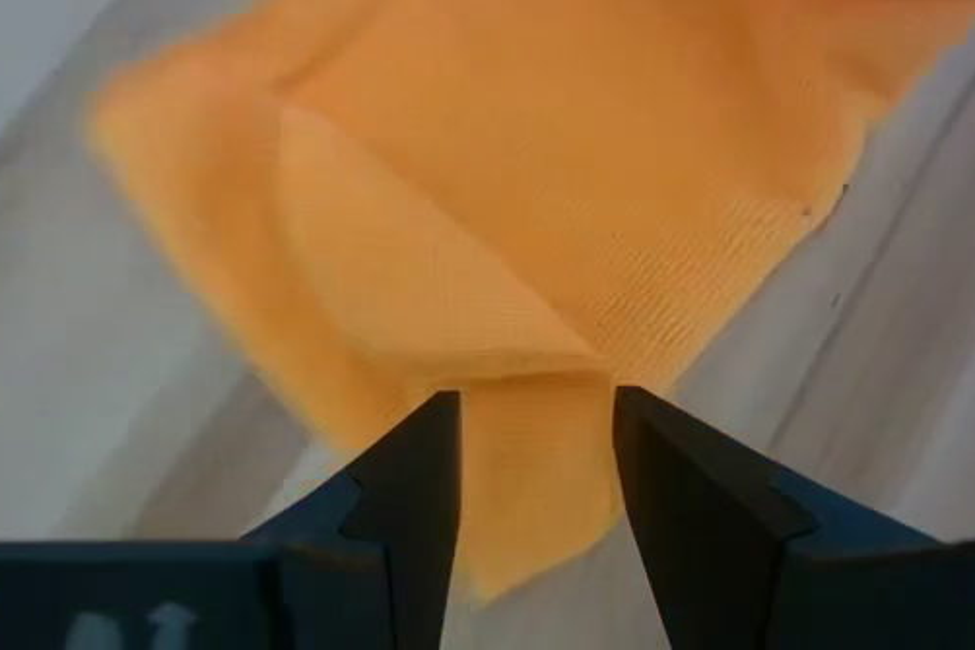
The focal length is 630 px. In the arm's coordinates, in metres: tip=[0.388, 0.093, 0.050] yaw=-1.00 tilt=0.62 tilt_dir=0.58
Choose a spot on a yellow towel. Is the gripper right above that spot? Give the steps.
Yellow towel: at (484, 162)
Where the gripper would land: (521, 433)
Error right in the image ≈ -0.008 m
Error up in the image ≈ 0.074 m
Image right, in the arm's axes = (cos(yaw), sin(yaw)) = (cos(-1.00), sin(-1.00)) = (0.540, -0.841)
Image up, in the arm's axes = (-sin(yaw), cos(yaw)) = (0.841, 0.540)
Move = error right × image right + error up × image up = -0.008 × (0.540, -0.841) + 0.074 × (0.841, 0.540) = (0.058, 0.047) m
New position = tip + move = (0.388, 0.093) + (0.058, 0.047) = (0.446, 0.140) m
Length of the move = √(0.058² + 0.047²) = 0.075 m
Lined up (within 0.02 m)? 0.075 ≥ 0.02, so no
